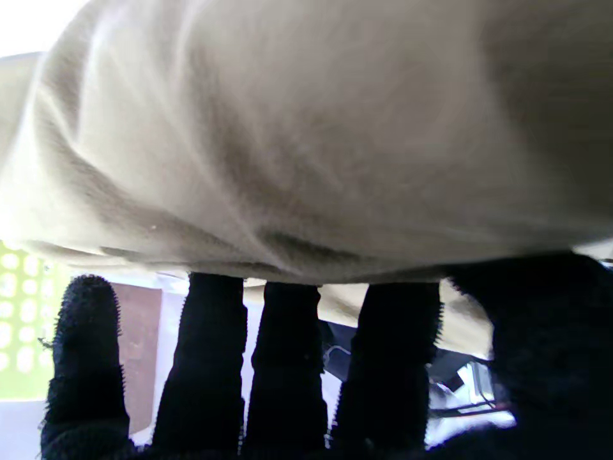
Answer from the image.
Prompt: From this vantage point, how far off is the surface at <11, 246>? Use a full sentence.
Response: The surface at <11, 246> appears at a camera distance of 0.238 meters.

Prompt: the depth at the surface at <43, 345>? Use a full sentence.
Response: Along the camera's viewing axis, the surface at <43, 345> is 0.242 meters out.

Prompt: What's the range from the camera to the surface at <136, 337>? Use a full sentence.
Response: Seen from the camera, the surface at <136, 337> lies at a depth of 0.576 meters.

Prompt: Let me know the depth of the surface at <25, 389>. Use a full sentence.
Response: In this image, the depth of the surface at <25, 389> is roughly 0.223 meters.

